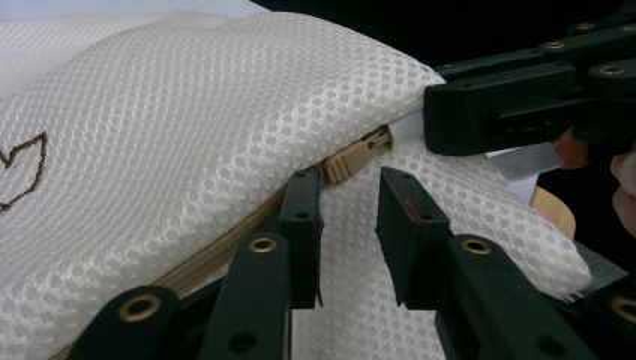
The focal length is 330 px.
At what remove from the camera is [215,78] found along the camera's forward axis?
0.491 feet

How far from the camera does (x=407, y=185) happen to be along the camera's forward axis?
0.09 meters

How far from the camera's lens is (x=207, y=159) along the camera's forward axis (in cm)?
11.8

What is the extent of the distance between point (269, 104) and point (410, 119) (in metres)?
0.05

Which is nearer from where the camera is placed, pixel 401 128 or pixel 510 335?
pixel 510 335

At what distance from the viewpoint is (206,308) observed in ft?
0.21

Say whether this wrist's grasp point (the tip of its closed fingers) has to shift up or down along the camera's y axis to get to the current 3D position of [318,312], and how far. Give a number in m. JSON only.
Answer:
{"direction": "down", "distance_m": 0.042}

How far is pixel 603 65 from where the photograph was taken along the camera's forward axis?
10.7 cm

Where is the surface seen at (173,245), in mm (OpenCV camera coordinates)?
(-45, 20, 100)

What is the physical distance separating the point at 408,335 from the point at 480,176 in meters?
0.06

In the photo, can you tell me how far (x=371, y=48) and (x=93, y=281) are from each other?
4.87 inches

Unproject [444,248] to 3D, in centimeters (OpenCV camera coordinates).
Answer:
(2.7, 1.4, 6.9)

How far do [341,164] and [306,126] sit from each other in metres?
0.02

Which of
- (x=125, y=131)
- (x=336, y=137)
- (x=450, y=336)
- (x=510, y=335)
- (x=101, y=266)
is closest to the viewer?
(x=510, y=335)

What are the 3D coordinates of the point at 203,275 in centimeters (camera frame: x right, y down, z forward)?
(-3.5, 2.9, 9.9)

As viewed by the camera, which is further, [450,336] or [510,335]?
[450,336]

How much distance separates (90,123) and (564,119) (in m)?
0.19

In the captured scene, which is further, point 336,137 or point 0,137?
point 0,137

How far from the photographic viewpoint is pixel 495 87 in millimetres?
103

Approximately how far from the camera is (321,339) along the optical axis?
0.393 ft

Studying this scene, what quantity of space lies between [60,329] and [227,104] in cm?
9.4

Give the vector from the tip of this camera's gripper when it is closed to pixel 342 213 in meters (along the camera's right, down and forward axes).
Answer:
(-0.001, 0.004, -0.003)

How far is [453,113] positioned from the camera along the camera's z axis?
10.7 cm

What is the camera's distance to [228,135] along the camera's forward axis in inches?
4.78

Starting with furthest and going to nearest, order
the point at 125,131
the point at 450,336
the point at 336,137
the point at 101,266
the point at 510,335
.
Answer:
the point at 125,131 → the point at 336,137 → the point at 101,266 → the point at 450,336 → the point at 510,335

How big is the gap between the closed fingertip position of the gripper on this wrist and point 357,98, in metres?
0.04

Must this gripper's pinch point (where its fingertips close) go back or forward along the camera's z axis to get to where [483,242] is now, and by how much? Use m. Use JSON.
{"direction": "back", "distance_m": 0.046}
